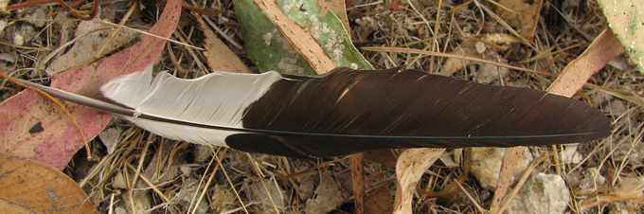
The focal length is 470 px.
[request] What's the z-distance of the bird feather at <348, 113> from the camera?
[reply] The bird feather at <348, 113> sits about 0.134 meters away.
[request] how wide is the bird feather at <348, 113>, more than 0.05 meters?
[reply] no
